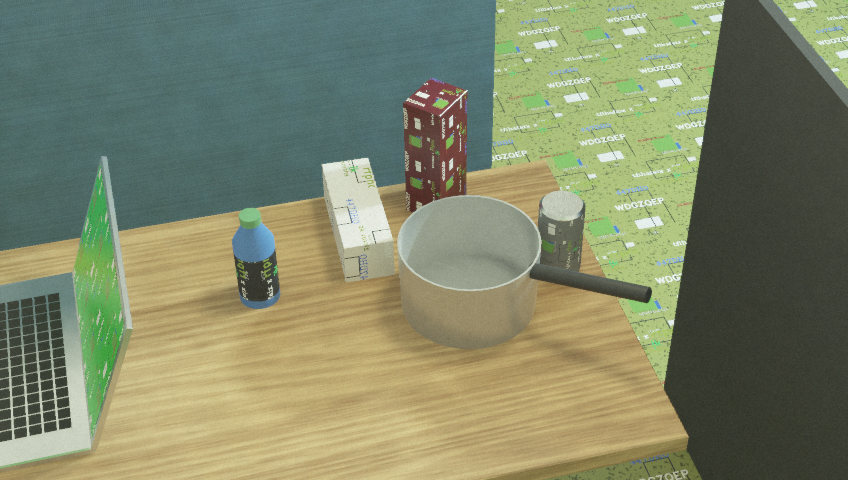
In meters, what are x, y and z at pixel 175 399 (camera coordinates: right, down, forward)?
(-0.334, 0.214, 1.794)

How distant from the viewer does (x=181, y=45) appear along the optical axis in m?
2.25

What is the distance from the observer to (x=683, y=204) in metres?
3.14

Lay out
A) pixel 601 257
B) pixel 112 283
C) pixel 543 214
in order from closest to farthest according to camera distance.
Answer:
pixel 112 283 < pixel 543 214 < pixel 601 257

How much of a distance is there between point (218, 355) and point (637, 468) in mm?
1025

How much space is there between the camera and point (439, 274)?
6.447ft

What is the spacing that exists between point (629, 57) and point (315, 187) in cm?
137.8

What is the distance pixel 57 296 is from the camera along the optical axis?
6.325 feet

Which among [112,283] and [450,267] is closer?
[112,283]

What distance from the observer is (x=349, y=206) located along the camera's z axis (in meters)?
1.98

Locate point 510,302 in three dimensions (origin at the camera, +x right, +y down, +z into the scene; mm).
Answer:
(118, 85, 1816)

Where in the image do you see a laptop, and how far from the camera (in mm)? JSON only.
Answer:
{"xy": [64, 346], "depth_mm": 1854}

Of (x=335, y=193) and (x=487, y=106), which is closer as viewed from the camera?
(x=335, y=193)

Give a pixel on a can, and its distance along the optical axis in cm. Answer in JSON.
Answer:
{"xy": [561, 229], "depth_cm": 188.8}

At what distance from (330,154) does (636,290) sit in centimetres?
89.4

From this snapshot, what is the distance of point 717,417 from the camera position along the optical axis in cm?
239.9

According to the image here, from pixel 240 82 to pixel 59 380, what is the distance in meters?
0.72

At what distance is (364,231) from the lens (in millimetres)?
1941

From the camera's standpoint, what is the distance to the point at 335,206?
1.98 m
